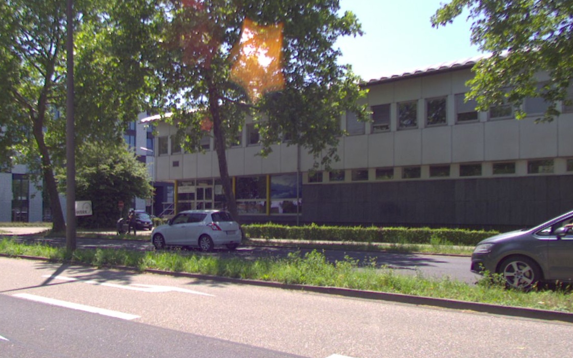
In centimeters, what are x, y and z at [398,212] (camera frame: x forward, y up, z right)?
(2935, -183, 606)

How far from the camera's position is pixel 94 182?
42.1 metres

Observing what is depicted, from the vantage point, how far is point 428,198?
93.6ft

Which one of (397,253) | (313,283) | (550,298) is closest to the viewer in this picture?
(550,298)

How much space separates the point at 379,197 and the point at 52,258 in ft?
65.8

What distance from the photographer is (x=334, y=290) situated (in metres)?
9.11

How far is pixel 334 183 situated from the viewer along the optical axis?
31.7 m

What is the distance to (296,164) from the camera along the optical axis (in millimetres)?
32660

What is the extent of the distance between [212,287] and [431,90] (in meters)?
21.6

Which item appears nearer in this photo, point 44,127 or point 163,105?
point 163,105

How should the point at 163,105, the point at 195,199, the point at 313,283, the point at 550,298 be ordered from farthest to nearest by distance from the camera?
the point at 195,199 > the point at 163,105 > the point at 313,283 > the point at 550,298

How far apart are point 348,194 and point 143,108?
13100 millimetres

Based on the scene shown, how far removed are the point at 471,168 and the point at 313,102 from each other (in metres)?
11.0

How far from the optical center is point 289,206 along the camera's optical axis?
34264 mm

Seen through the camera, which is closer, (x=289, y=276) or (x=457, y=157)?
(x=289, y=276)

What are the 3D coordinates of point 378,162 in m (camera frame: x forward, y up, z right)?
(29.73, 0.89, 5.00)

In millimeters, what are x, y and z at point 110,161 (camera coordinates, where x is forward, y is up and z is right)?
(42773, 1522, -15242)

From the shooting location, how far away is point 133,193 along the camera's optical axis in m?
44.5

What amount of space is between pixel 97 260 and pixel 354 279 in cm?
711

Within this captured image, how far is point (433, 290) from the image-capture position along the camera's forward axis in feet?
27.7

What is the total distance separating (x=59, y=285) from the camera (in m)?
9.81

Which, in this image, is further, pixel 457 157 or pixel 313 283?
pixel 457 157

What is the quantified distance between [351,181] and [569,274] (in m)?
21.7
